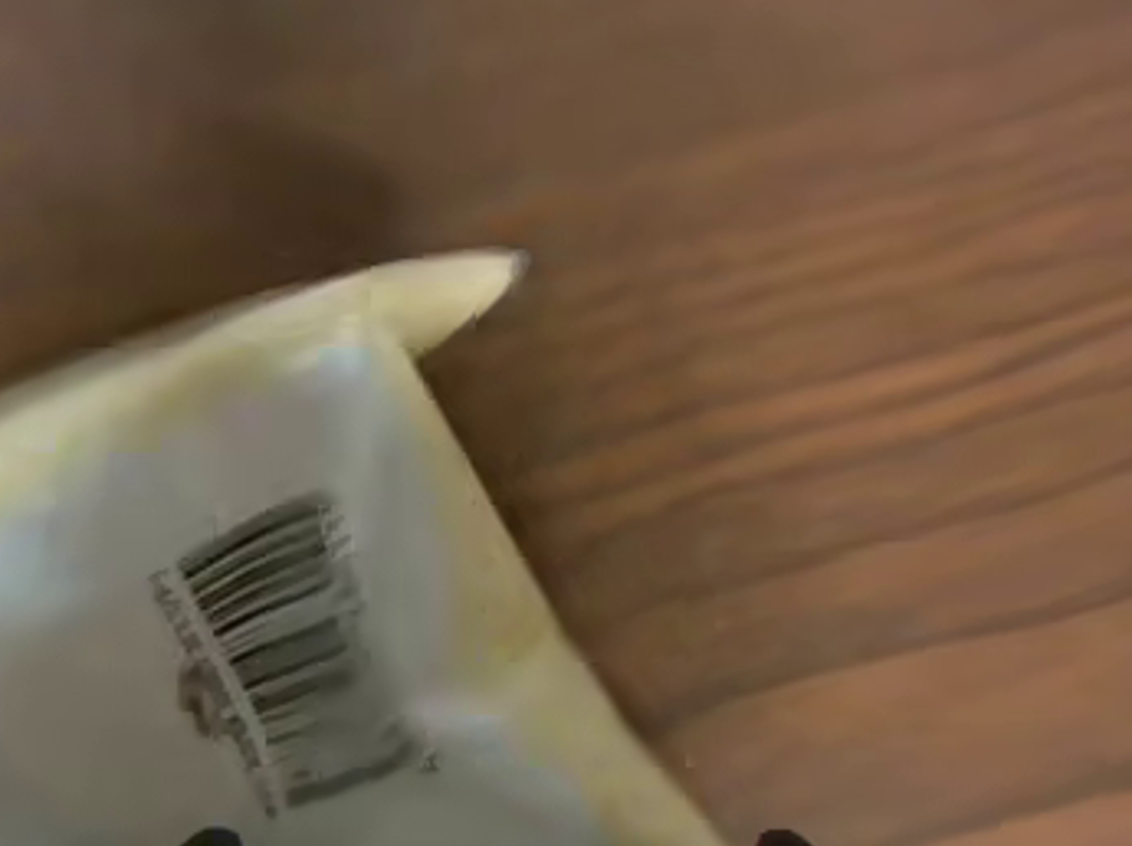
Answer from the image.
Input: How long would the barcode near (267, 588) be if I held it up to a ruler?
Output: Approximately 3.3 cm.
Input: Is the barcode near (267, 588) small enough across to fit a 4.3 cm opening?
Output: Yep.
Input: Guess how far the barcode near (267, 588) is from the lens.
Output: 12.6 cm from the camera.
